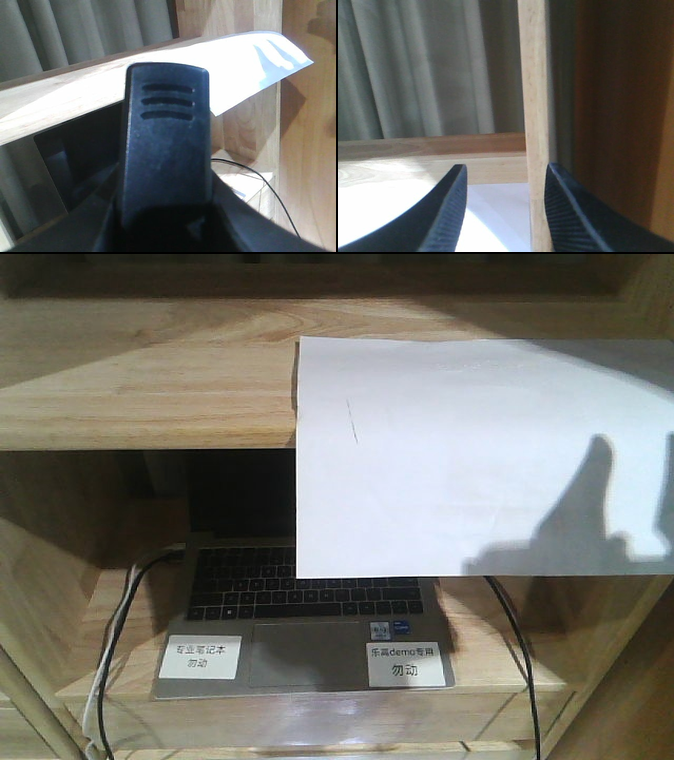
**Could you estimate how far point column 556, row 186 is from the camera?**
3.8 in

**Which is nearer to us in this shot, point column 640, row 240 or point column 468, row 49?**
point column 640, row 240

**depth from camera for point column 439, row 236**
2.8 in

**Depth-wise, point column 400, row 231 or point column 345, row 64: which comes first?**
point column 400, row 231

